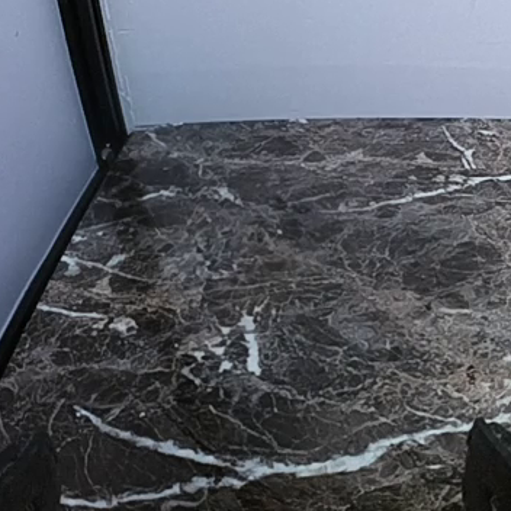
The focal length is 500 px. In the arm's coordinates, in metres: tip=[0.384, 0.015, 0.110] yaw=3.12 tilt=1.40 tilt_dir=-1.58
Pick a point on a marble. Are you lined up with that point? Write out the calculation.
Marble: pixel (283, 314)
Spot straight below the gripper: below the picture
Gap right in the picture ≈ 0.006 m
Gap up in the picture ≈ 0.136 m
Picture right, in the arm's axes = (cos(yaw), sin(yaw)) = (cos(3.12), sin(3.12)) = (-1.000, 0.022)
Picture up, in the arm's axes = (-sin(yaw), cos(yaw)) = (-0.022, -1.000)
Move = gap right × picture right + gap up × picture up = 0.006 × (-1.000, 0.022) + 0.136 × (-0.022, -1.000) = (-0.009, -0.136) m
New position = tip + move = (0.384, 0.015) + (-0.009, -0.136) = (0.375, -0.121) m
Distance to move = √((-0.009)² + (-0.136)²) = 0.136 m
Lined up (within 0.02 m)? 0.136 ≥ 0.02, so no
